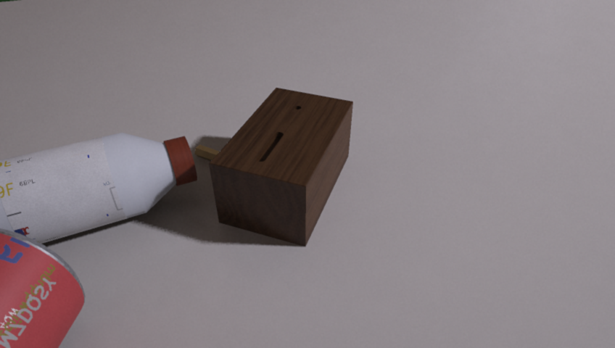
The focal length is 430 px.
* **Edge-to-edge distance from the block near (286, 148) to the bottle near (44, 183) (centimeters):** 2.0
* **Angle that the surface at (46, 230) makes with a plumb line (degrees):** 10
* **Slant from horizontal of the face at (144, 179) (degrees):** 70
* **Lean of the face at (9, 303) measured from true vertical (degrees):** 40
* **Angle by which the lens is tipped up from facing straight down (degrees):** 51
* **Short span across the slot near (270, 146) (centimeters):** 0.6
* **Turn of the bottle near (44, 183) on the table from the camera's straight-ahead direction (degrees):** 64
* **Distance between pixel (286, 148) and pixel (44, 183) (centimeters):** 13.1
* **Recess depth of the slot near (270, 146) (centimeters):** 0.4
